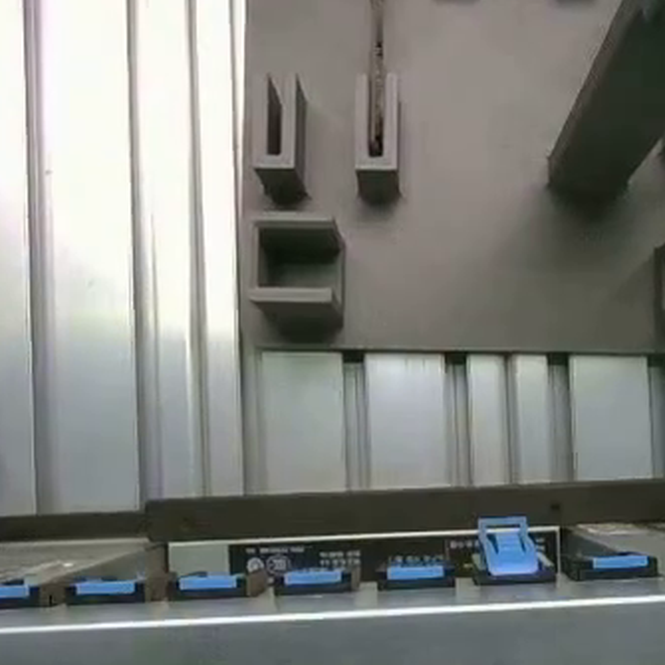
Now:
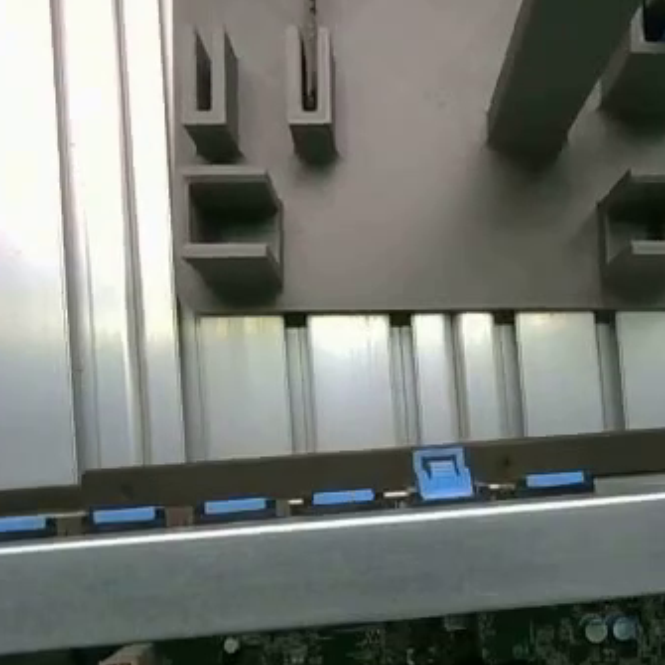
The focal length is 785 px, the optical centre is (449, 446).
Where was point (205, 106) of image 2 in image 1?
[275, 150]
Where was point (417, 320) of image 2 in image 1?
[472, 358]
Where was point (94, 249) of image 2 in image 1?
[162, 281]
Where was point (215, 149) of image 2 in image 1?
[283, 193]
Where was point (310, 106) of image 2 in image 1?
[376, 150]
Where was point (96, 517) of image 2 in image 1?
[181, 583]
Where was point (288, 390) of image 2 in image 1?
[344, 424]
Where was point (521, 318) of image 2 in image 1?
[574, 360]
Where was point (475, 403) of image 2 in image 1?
[526, 435]
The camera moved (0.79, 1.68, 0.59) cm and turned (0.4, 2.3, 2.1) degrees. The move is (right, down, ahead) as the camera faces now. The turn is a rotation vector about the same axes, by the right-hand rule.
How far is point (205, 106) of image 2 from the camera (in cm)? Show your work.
Same point in image 1: (275, 150)
Lens distortion: small
Corrected for the turn = (275, 150) rotated by (-0.4, -2.3, -2.1) degrees = (231, 160)
Parallax in y = 160 − 106 = 54 px
Pixels from centre = 160 − 446 = -286 px
Depth = (focal length × move down − pixels from centre × move ahead) ÷ parallax = (785 × 1.68 − (-286) × 0.59) ÷ 54 = (1318.8 − (-168.74)) ÷ 54 = 1487.54 ÷ 54 = 27.5 cm
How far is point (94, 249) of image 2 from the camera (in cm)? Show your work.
Same point in image 1: (162, 281)
Lens distortion: small
Corrected for the turn = (162, 281) rotated by (-0.4, -2.3, -2.1) degrees = (120, 296)
Parallax in y = 296 − 249 = 47 px
Pixels from centre = 296 − 446 = -150 px
Depth = (focal length × move down − pixels from centre × move ahead) ÷ parallax = (785 × 1.68 − (-150) × 0.59) ÷ 47 = (1318.8 − (-88.5)) ÷ 47 = 1407.3 ÷ 47 = 29.9 cm
